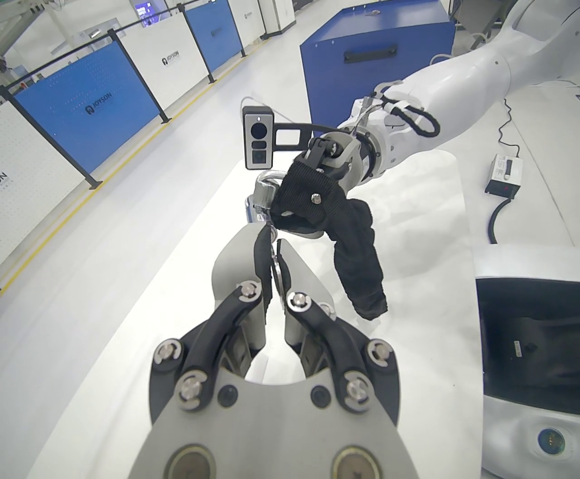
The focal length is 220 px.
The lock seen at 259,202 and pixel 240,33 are 5.73 meters apart.
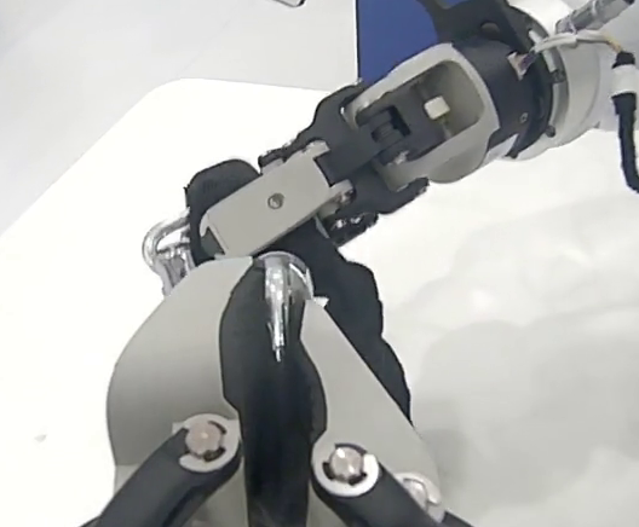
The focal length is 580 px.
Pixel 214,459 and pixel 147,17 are 2.61 meters apart.
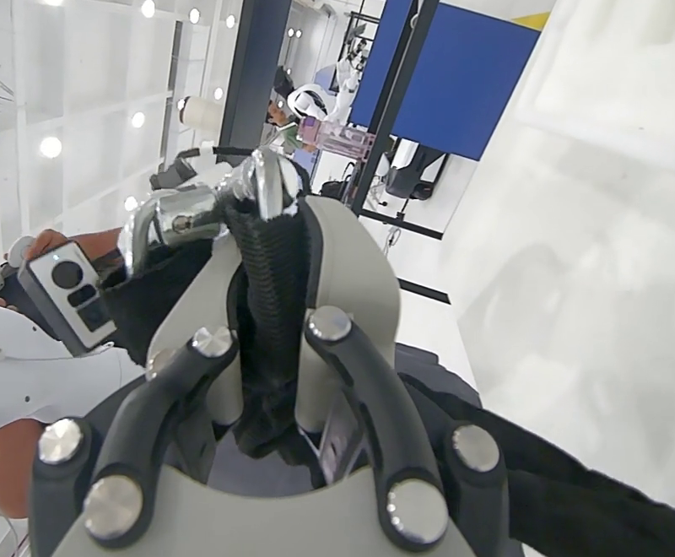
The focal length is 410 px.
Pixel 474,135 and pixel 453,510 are 2.14 meters apart.
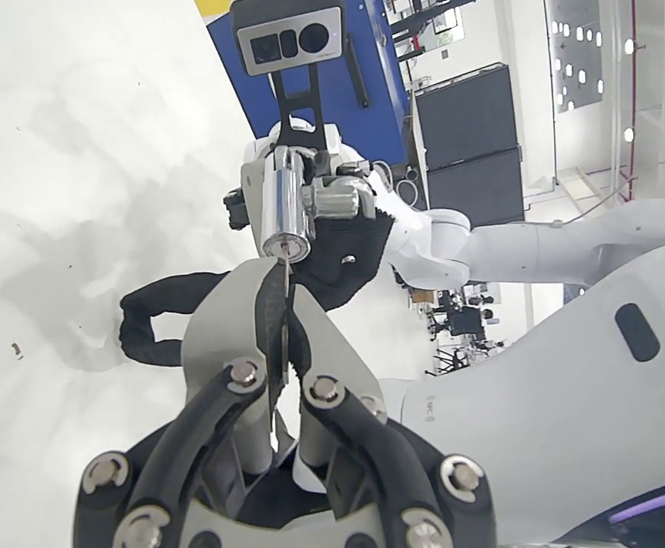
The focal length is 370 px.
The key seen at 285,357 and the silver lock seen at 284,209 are 0.06 meters apart.
